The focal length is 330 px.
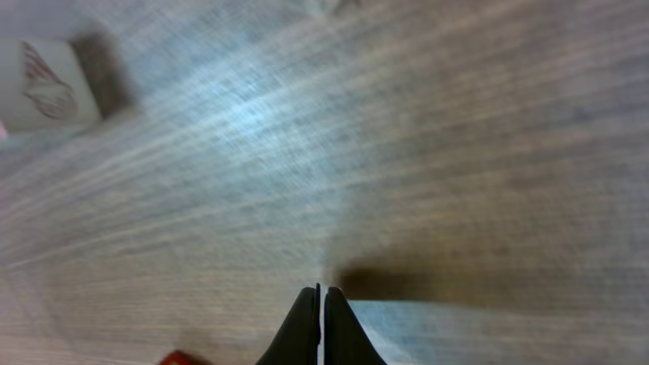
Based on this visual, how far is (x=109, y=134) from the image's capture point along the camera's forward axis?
0.124 m

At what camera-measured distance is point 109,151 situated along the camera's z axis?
0.127 metres

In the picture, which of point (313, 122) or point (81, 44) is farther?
point (81, 44)

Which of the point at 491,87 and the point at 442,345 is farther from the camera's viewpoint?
the point at 442,345

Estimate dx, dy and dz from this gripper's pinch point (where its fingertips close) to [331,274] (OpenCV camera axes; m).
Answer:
(0.003, -0.006, 0.006)

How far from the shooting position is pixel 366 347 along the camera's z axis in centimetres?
6.1

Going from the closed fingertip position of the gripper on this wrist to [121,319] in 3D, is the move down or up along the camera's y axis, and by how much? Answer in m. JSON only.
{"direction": "down", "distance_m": 0.035}

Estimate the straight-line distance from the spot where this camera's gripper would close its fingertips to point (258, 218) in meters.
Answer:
0.033

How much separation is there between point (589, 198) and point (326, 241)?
0.064 m

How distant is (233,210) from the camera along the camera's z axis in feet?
0.359

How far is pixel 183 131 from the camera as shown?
0.354 feet

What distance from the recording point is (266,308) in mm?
117

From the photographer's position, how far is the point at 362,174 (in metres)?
0.087

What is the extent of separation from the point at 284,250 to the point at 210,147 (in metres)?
0.041

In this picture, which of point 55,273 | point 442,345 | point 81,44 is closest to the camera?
point 442,345

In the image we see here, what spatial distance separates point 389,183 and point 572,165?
1.51 inches

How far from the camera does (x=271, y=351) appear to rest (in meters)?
0.060

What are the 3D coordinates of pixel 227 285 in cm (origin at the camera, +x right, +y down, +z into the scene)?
(-3.5, 3.9, 12.2)

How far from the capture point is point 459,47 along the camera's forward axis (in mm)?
68

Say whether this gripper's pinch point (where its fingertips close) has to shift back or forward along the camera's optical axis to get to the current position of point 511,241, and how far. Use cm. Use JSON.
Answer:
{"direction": "back", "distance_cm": 1.9}

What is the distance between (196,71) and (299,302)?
0.073 meters

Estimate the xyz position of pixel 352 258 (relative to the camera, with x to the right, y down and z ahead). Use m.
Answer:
(0.009, 0.022, 0.096)

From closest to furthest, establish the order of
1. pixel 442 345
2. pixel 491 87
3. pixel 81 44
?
pixel 491 87 → pixel 442 345 → pixel 81 44

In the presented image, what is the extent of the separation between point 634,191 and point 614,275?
1.9cm

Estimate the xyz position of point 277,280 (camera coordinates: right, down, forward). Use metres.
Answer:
(-0.015, 0.033, 0.111)

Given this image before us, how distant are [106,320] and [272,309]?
0.372 ft

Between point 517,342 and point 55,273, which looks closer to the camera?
point 517,342
